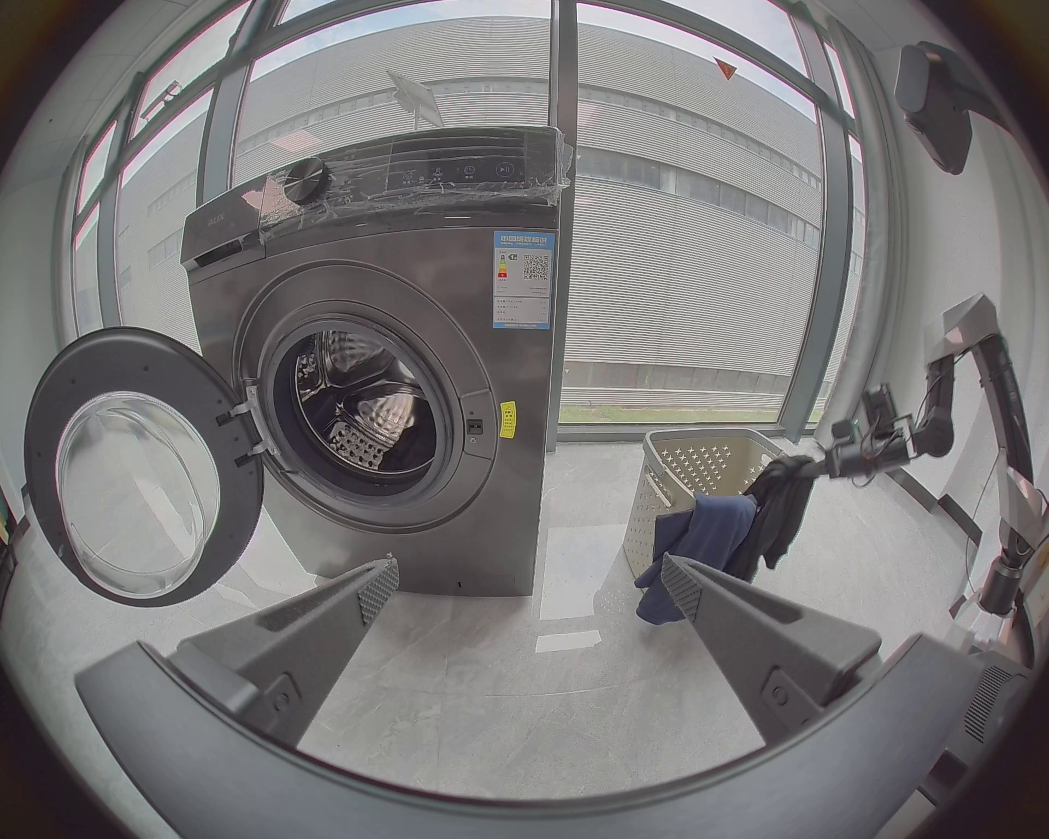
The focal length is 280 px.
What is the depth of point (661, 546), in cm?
45.6
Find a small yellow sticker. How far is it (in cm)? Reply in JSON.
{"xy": [509, 420], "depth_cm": 37.9}
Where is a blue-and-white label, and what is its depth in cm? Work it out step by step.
Location: (522, 278)
Opposite edges: (493, 279), (553, 281)
Size in the image = sqrt((553 - 493)**2 + (281 - 279)**2) = 60 px
Real size ~ 6.7 cm
Depth = focal length * real size / size in the image = 280 * 6.7 / 60 = 31.3 cm
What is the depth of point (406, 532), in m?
0.483
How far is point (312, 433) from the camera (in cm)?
46.7
